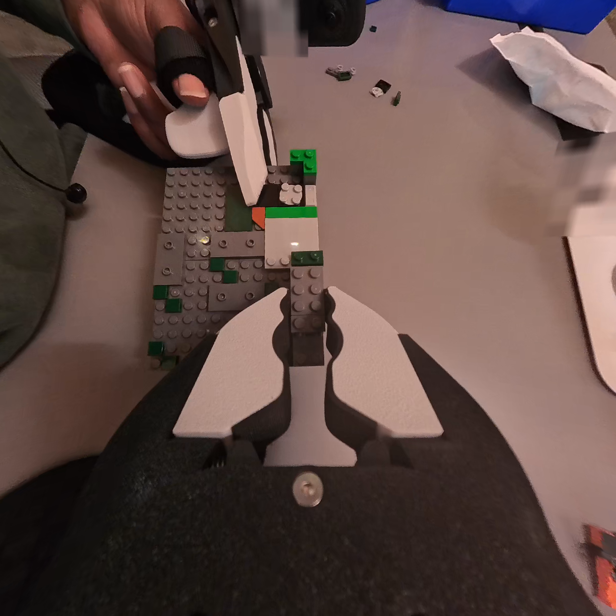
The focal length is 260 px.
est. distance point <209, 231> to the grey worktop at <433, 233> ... 222 mm
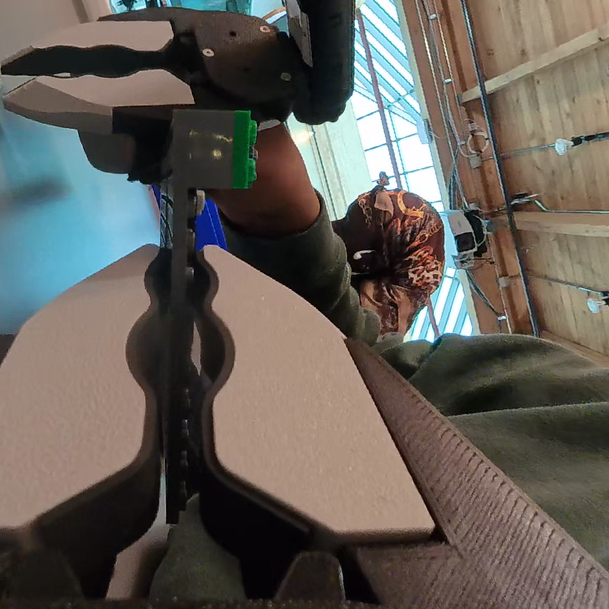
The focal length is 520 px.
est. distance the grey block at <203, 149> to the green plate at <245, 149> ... 9 mm
